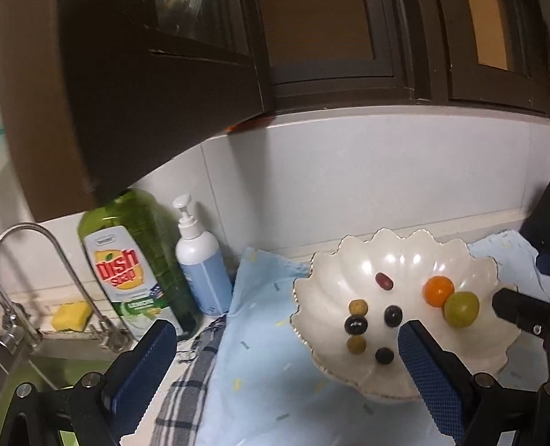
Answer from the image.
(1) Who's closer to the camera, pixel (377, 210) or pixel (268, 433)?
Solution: Comparing pixel (377, 210) with pixel (268, 433), the nearer to the camera is pixel (268, 433).
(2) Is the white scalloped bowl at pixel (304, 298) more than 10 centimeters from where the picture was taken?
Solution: yes
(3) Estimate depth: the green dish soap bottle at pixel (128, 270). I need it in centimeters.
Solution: The camera is separated from the green dish soap bottle at pixel (128, 270) by 29.1 centimeters.
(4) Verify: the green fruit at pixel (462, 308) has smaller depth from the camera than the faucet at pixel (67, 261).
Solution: yes
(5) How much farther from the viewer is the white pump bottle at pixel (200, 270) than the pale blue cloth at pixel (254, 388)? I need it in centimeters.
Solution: In this image, the white pump bottle at pixel (200, 270) is behind the pale blue cloth at pixel (254, 388) by roughly 7.2 centimeters.
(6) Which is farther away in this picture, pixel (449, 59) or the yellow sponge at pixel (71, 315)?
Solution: For pixel (449, 59) versus the yellow sponge at pixel (71, 315), the deeper object is the yellow sponge at pixel (71, 315).
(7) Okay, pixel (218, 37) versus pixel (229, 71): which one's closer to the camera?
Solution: Of pixel (218, 37) and pixel (229, 71), the one in front from the camera's view is pixel (229, 71).
